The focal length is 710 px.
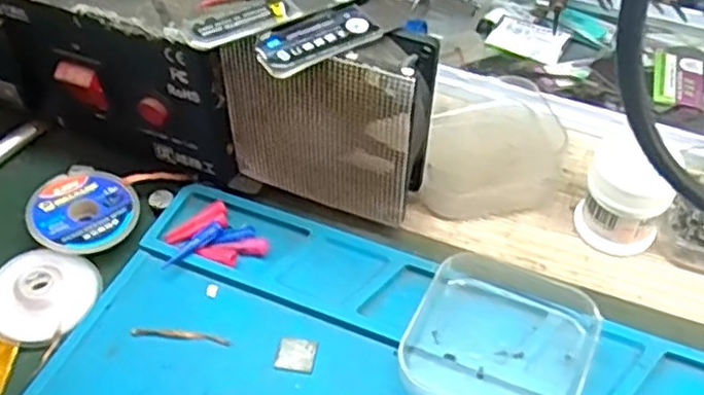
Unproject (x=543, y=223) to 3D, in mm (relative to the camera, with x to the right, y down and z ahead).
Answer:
(86, 12, 317)

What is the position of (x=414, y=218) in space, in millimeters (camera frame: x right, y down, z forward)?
(28, 10, 319)

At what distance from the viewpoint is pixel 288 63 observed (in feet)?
0.80

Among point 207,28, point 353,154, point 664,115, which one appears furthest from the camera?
point 664,115

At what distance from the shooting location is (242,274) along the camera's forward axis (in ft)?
0.96

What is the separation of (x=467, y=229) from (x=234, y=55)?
128 millimetres

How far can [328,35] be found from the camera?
25.1 cm

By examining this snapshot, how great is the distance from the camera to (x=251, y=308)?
285 millimetres

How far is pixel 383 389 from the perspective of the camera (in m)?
0.26

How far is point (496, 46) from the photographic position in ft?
1.28

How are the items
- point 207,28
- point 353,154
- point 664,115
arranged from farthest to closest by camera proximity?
point 664,115 → point 353,154 → point 207,28

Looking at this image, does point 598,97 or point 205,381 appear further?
point 598,97

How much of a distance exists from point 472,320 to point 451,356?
0.02m

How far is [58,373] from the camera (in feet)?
0.88

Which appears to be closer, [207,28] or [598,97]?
[207,28]

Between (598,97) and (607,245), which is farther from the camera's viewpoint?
(598,97)

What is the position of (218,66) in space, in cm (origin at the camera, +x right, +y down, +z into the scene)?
(-5.1, -5.0, 27.1)

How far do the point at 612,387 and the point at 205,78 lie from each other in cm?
19.1

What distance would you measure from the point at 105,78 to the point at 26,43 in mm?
41

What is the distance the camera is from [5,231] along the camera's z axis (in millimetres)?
301

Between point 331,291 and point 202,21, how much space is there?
116 mm

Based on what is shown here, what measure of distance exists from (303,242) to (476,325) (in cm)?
8.1

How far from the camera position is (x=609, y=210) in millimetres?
290
